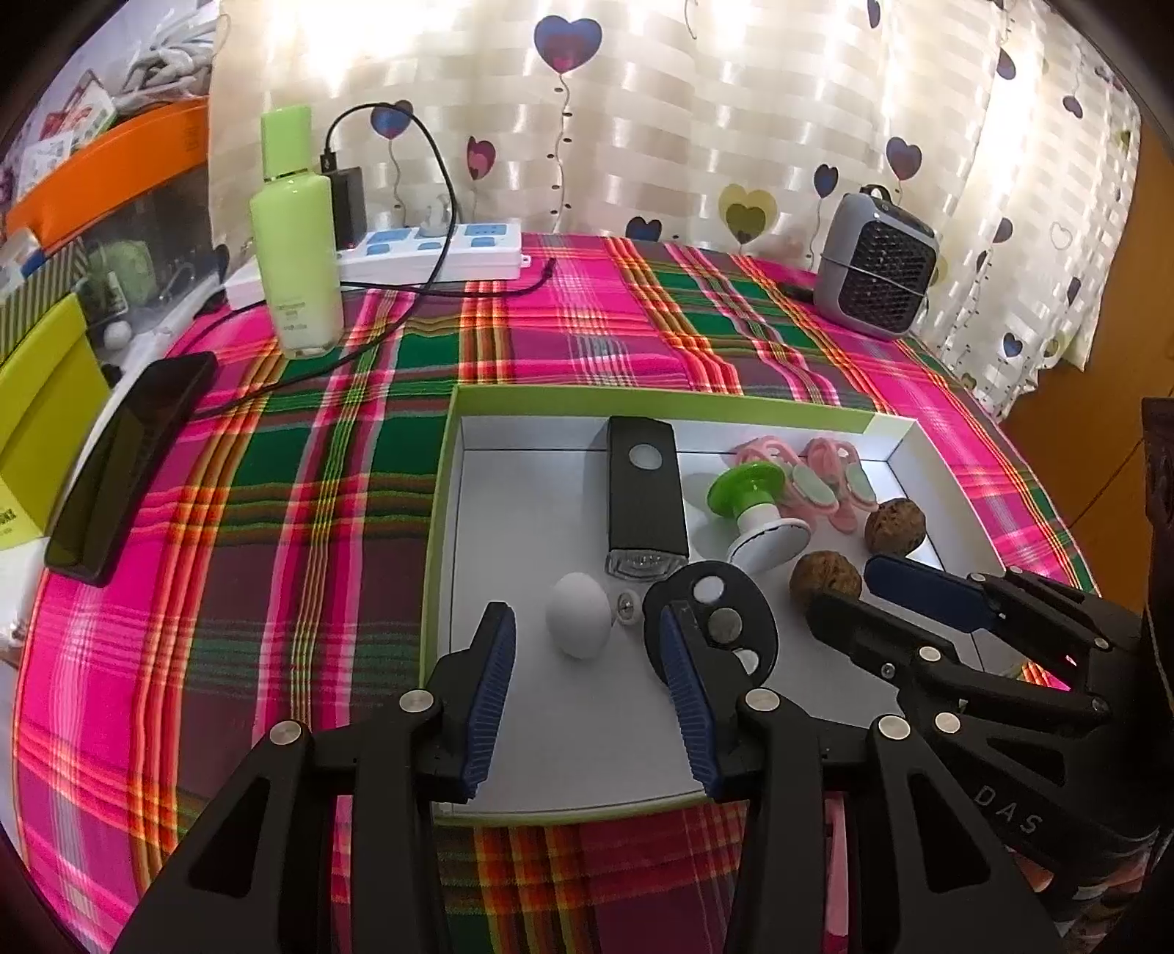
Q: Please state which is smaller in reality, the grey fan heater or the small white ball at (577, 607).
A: the small white ball
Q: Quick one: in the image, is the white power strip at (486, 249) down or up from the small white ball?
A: up
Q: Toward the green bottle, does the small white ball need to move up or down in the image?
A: up
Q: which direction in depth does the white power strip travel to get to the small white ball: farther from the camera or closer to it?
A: closer
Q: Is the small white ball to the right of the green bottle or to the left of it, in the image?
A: right
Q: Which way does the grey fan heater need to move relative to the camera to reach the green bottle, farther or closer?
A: closer
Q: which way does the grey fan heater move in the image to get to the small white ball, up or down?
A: down
